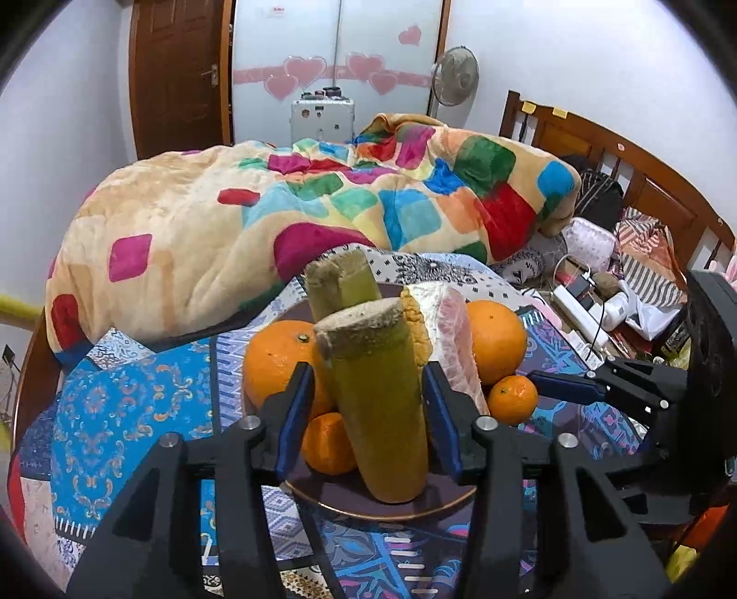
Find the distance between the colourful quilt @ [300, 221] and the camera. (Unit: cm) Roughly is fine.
38 centimetres

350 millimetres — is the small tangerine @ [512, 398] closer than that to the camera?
Yes

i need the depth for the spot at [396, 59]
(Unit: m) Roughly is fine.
1.47 metres

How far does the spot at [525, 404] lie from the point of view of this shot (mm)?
147 millimetres

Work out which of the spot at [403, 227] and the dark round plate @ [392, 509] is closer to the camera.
The dark round plate @ [392, 509]

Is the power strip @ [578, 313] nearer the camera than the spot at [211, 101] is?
Yes

